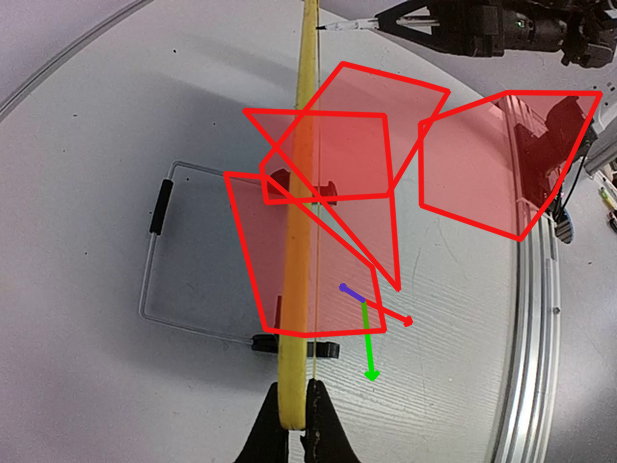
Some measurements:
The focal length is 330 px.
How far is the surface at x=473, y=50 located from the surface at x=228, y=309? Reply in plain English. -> A string stretched from the surface at x=473, y=50 to the surface at x=228, y=309 would measure 31.2 centimetres.
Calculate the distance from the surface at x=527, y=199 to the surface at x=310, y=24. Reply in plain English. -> The distance of the surface at x=527, y=199 from the surface at x=310, y=24 is about 48.5 centimetres.
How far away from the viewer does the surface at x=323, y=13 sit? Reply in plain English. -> From where the picture was taken, the surface at x=323, y=13 is about 54.6 centimetres away.
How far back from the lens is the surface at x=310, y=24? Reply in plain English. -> In this image, the depth of the surface at x=310, y=24 is roughly 11.9 centimetres.
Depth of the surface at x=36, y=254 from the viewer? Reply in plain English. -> The distance between the camera and the surface at x=36, y=254 comes out to 24.0 centimetres.
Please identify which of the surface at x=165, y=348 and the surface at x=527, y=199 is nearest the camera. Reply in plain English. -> The surface at x=165, y=348 and the surface at x=527, y=199 differ in depth, and the closer of them is the surface at x=165, y=348.
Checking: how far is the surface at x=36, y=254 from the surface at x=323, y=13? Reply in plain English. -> The distance of the surface at x=36, y=254 from the surface at x=323, y=13 is about 60.9 centimetres.
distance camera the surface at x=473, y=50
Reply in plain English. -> From the viewpoint of this photo, the surface at x=473, y=50 is 22.9 centimetres away.
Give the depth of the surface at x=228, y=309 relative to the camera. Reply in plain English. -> The z-distance from the camera to the surface at x=228, y=309 is 27.4 centimetres.
